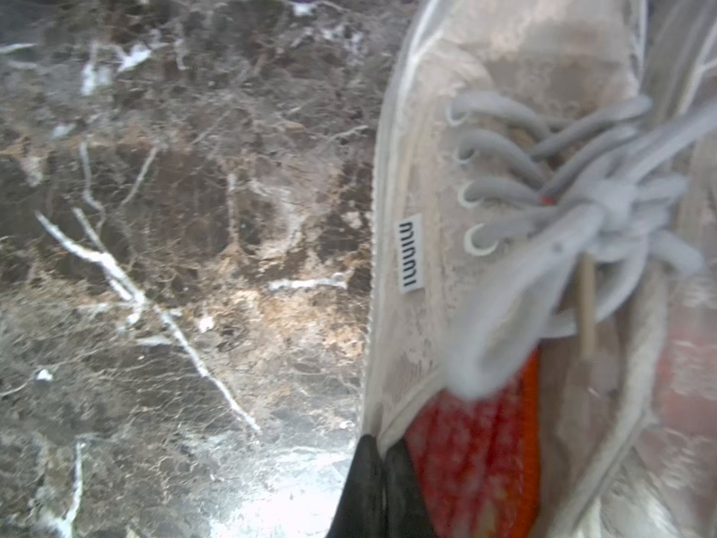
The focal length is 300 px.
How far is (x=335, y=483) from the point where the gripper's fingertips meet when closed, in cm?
8.7

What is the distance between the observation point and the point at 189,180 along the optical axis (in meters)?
0.171

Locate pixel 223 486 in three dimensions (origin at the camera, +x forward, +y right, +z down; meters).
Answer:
(0.168, -0.074, 0.112)

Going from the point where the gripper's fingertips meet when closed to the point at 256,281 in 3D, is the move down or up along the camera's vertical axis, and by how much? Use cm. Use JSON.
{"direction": "up", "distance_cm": 4.6}

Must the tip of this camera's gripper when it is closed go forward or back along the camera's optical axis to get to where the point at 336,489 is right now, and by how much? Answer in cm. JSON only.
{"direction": "forward", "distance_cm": 6.6}

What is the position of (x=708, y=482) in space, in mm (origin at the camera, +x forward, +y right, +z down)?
(75, 96, 54)

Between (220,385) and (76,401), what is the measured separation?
3.37 inches

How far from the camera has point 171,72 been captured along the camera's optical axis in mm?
172

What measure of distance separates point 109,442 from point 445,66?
0.244 meters

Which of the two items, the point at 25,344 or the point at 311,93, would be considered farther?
the point at 25,344

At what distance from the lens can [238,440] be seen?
16.7 centimetres

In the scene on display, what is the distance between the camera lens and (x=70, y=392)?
18.0 cm

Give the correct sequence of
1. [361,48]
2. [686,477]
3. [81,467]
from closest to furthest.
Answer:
[686,477] < [361,48] < [81,467]

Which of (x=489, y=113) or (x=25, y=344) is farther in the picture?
(x=25, y=344)

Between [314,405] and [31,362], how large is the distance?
0.166 meters

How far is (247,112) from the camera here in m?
0.167

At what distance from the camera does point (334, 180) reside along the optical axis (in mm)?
160

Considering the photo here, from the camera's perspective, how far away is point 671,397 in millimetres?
86

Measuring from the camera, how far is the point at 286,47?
0.164 m

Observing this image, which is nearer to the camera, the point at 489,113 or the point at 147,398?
the point at 489,113

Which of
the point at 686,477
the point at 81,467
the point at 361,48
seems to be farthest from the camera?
the point at 81,467

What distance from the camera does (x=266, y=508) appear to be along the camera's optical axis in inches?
6.48

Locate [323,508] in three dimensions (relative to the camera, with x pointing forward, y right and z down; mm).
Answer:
(160, -18, 120)

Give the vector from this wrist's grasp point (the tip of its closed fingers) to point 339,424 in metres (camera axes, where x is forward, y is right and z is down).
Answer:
(0.066, -0.016, 0.024)

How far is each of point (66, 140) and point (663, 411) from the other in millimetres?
294

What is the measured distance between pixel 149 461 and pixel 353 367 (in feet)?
0.414

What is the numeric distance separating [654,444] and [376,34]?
19.5cm
